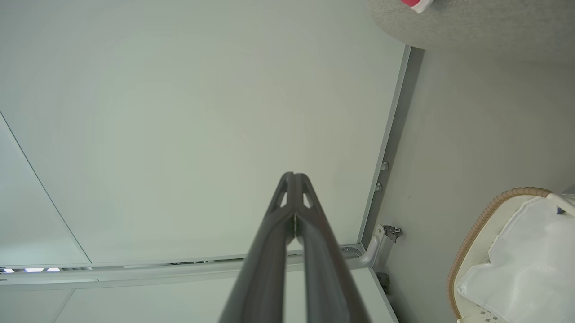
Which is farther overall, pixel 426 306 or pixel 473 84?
pixel 426 306

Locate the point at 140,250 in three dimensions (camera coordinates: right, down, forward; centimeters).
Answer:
(-58.1, 28.6, 88.9)

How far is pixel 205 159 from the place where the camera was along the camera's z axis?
733 millimetres

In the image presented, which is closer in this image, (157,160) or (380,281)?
(157,160)

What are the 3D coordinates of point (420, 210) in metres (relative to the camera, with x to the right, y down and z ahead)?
(0.433, 0.102, 0.725)

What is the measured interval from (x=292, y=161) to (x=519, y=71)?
587mm

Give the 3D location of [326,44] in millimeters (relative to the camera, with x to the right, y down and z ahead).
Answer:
(108, -364, 601)

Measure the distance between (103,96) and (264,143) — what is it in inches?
18.10

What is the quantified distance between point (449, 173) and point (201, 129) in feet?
2.37

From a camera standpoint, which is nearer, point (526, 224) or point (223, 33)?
point (526, 224)

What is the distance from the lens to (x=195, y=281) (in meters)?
0.90

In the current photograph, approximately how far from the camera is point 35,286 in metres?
0.83

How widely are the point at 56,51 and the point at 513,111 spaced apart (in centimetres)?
105.6

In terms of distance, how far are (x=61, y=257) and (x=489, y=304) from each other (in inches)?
52.85

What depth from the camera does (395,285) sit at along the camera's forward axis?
34.48 inches

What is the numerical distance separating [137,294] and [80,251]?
0.905ft

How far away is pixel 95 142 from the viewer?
0.66m

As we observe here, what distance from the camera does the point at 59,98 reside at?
59.0 centimetres

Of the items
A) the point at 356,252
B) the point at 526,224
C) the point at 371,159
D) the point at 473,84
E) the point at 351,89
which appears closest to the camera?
the point at 526,224

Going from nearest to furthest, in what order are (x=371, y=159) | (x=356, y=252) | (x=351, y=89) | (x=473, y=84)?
(x=473, y=84), (x=351, y=89), (x=371, y=159), (x=356, y=252)

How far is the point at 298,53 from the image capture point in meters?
0.61

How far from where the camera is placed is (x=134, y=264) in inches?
36.12

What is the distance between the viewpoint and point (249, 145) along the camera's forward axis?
0.73 m
